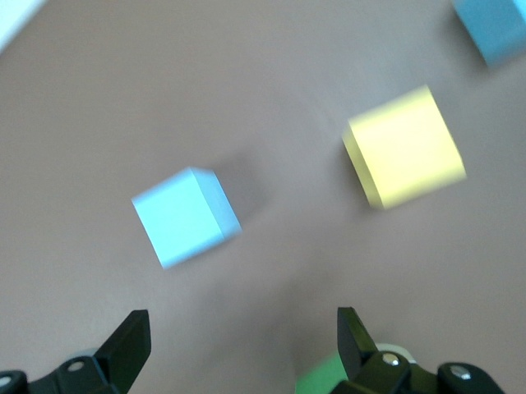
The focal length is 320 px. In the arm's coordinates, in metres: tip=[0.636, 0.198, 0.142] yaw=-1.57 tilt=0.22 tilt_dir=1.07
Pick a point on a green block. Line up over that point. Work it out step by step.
Green block: pixel (320, 381)
Going straight down, the gripper lands at: (280, 258)
Error right in the picture ≈ 0.038 m
Error up in the picture ≈ -0.112 m
Picture right, in the arm's axes = (cos(yaw), sin(yaw)) = (cos(-1.57), sin(-1.57)) = (0.001, -1.000)
Picture up, in the arm's axes = (-sin(yaw), cos(yaw)) = (1.000, 0.001)
Move = error right × picture right + error up × picture up = 0.038 × (0.001, -1.000) + (-0.112) × (1.000, 0.001) = (-0.112, -0.038) m
Target = tip + move = (0.636, 0.198) + (-0.112, -0.038) = (0.524, 0.160) m
Distance to move = √((-0.112)² + (-0.038)²) = 0.118 m
Lined up before moving (within 0.02 m)? 0.118 ≥ 0.02, so no
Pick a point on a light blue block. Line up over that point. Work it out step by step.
Light blue block: pixel (185, 213)
Going straight down, the gripper lands at: (280, 258)
Error right in the picture ≈ -0.070 m
Error up in the picture ≈ 0.047 m
Picture right, in the arm's axes = (cos(yaw), sin(yaw)) = (cos(-1.57), sin(-1.57)) = (0.001, -1.000)
Picture up, in the arm's axes = (-sin(yaw), cos(yaw)) = (1.000, 0.001)
Move = error right × picture right + error up × picture up = -0.070 × (0.001, -1.000) + 0.047 × (1.000, 0.001) = (0.047, 0.070) m
Target = tip + move = (0.636, 0.198) + (0.047, 0.070) = (0.683, 0.268) m
Distance to move = √(0.047² + 0.070²) = 0.084 m
Lined up before moving (within 0.02 m)? 0.084 ≥ 0.02, so no
